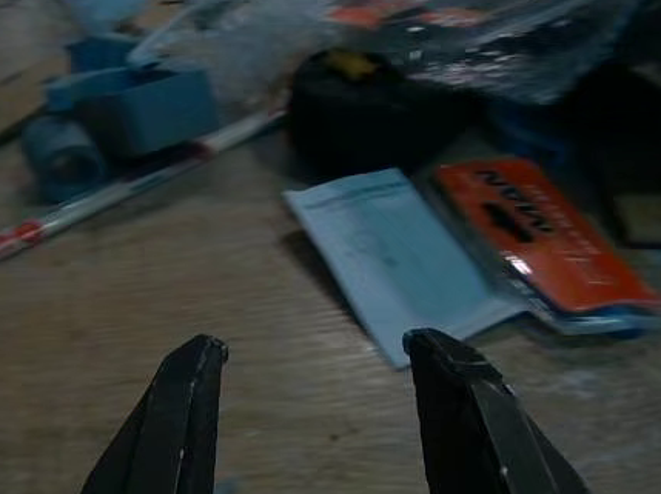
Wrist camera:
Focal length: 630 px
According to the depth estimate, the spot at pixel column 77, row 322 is 8.1 inches from the camera.
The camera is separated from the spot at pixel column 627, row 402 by 7.4 inches.
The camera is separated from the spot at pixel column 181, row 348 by 3.9 inches.
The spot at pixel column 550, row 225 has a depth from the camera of 9.6 inches.
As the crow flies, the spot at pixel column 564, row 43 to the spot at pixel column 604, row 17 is 0.7 inches.
